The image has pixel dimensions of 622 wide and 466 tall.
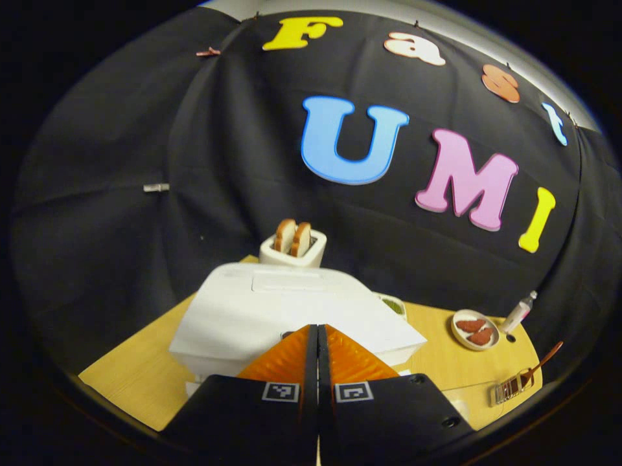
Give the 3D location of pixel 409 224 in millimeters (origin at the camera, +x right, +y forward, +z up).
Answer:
(303, 586, 32)

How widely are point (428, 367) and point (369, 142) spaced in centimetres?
70.1

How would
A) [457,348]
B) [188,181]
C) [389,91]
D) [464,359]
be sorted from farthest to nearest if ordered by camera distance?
1. [188,181]
2. [389,91]
3. [457,348]
4. [464,359]

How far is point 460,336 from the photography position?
0.40 metres

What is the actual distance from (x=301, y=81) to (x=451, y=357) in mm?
1022

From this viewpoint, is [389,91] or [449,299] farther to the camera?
[449,299]

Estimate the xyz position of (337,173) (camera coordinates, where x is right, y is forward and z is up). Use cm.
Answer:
(7.9, 58.8, 20.0)

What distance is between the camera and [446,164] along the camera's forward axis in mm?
501

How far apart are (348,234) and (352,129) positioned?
37.0 cm

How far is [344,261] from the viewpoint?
669 millimetres

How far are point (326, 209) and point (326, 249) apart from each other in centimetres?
14.9

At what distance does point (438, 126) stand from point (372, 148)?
0.802 ft

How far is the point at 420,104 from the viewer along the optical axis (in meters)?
0.46

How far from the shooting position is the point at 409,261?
0.61 m

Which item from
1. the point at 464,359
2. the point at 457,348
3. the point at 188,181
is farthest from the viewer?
the point at 188,181

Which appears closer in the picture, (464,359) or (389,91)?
(464,359)

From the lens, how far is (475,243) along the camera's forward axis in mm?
530

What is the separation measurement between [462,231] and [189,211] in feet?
3.17

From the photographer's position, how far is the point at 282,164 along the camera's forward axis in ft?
2.03

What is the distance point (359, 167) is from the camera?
1.866 feet

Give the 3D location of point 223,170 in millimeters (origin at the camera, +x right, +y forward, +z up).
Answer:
(-301, 644, 247)

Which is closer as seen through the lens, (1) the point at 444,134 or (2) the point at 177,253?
(1) the point at 444,134

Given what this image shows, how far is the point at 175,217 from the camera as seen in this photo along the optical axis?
2.222 ft
